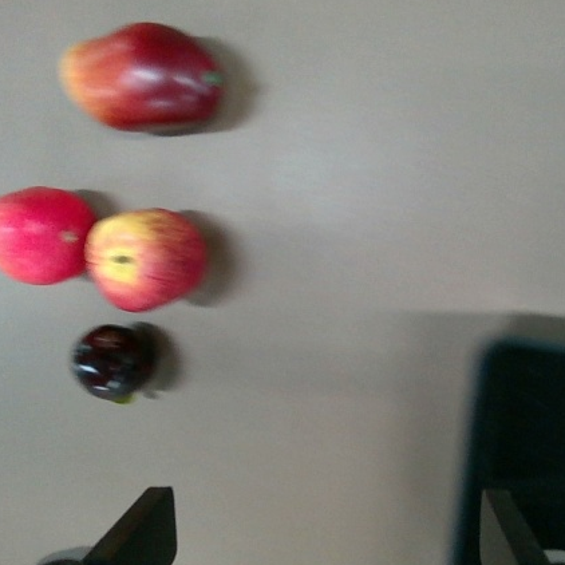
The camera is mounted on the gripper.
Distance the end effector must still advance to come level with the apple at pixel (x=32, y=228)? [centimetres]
That'd be 21.3 centimetres.
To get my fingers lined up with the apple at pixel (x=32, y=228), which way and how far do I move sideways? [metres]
I'd say 0.224 metres to the left.
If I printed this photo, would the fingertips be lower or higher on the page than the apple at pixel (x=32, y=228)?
The fingertips are lower in the photo.
